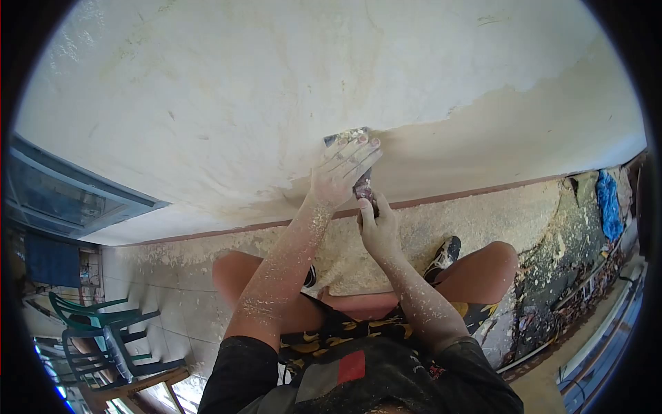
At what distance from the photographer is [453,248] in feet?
2.323

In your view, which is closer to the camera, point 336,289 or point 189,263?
point 336,289

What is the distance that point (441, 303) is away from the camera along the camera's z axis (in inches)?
11.92

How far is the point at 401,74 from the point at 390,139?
0.147m

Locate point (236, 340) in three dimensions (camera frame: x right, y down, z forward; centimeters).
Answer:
(-12.3, 17.2, 21.7)

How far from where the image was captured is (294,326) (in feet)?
1.293

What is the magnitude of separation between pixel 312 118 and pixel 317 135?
40 millimetres

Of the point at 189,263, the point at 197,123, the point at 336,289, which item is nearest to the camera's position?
the point at 197,123

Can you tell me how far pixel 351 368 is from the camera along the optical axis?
0.226m

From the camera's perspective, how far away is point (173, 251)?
98.5cm

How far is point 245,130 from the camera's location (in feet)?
0.806

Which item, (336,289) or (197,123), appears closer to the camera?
(197,123)

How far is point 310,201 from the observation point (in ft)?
1.144

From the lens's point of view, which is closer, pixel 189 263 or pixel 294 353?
pixel 294 353

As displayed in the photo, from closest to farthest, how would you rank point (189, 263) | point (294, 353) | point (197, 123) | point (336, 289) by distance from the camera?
1. point (197, 123)
2. point (294, 353)
3. point (336, 289)
4. point (189, 263)

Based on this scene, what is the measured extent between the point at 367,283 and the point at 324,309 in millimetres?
354

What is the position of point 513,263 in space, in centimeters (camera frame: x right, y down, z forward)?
(37.4, 11.5, 30.3)

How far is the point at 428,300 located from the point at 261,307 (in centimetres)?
26.9

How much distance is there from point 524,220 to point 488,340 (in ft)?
1.900

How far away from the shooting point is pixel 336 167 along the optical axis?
295mm

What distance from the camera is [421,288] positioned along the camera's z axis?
319 mm

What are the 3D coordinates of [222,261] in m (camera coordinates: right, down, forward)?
(-0.230, 0.113, 0.398)

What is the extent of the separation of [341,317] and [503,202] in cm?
85.3
